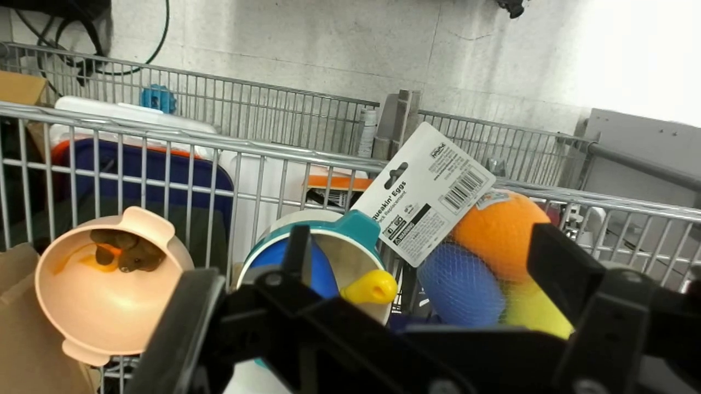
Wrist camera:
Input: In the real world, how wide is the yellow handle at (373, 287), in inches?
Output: About 1.0 inches across.
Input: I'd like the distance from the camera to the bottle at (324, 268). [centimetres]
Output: About 32.2 centimetres.
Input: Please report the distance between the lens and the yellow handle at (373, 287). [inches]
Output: It's 12.1 inches away.
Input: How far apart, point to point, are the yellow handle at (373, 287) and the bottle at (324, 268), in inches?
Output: Close to 1.7 inches.
